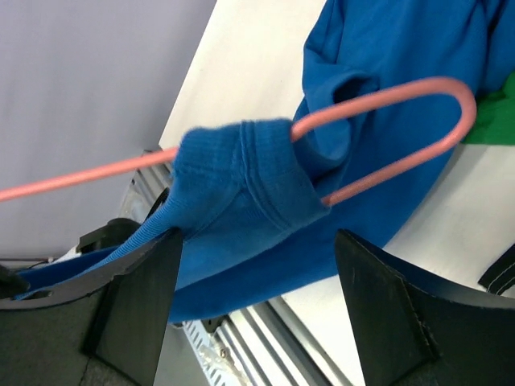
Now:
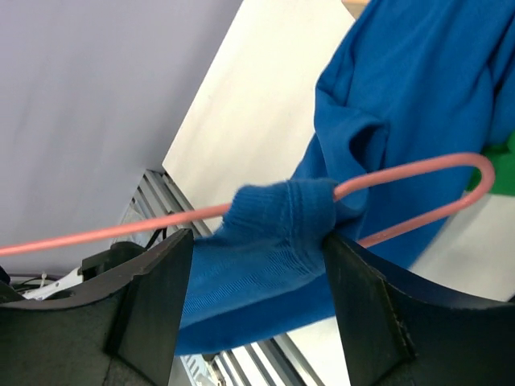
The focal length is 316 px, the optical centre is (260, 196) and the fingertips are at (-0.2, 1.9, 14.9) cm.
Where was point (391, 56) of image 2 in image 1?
[380, 6]
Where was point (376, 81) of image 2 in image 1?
[366, 34]
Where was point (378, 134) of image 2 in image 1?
[366, 88]
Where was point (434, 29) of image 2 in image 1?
out of view
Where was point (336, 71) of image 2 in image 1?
[325, 29]
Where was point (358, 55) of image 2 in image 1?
[347, 10]
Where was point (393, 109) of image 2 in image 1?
[384, 62]
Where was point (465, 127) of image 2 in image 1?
[458, 73]
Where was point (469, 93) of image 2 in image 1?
[461, 34]
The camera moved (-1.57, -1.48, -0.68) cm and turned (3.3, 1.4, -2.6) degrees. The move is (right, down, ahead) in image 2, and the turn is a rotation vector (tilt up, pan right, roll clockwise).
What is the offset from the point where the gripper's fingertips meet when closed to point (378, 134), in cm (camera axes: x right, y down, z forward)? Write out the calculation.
In image 1: (366, 88)
Lens distortion: small
Corrected for the turn = (366, 88) rotated by (-3.3, -1.4, 2.6) degrees = (360, 113)
Disparity in y = 113 − 134 = -21 px
Pixels from centre = 113 − 196 = -83 px
Depth = (focal length × move down − pixels from centre × move ahead) / disparity = (316 × (-1.48) − (-83) × (-0.68)) / (-21) = (-467.68 − 56.44) / (-21) = -524.12 / (-21) = 25.0 cm
Right of the camera = (x − centre x) × depth / focal length = (378 − 260) × 25.0 / 316 = 9.3 cm
Down from the camera = (y − centre y) × depth / focal length = (134 − 196) × 25.0 / 316 = -4.9 cm
From the fingertips = (right, down, depth) − fingertips = (9.3, -4.9, 25.0) − (-0.2, 1.9, 14.9) = (9.5, -6.8, 10.1) cm
Would closing now pinch that exact spot? no
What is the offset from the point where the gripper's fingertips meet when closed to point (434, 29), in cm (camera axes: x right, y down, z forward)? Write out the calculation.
In image 1: out of view, so can't triangulate
Depth ≈ 22.9 cm
Right of the camera ≈ 12.8 cm
Down from the camera ≈ -12.3 cm
From the fingertips = (right, down, depth) − fingertips = (12.8, -12.3, 22.9) − (-0.2, 1.9, 14.9) = (13.0, -14.2, 8.0) cm
Would closing now pinch that exact spot? no
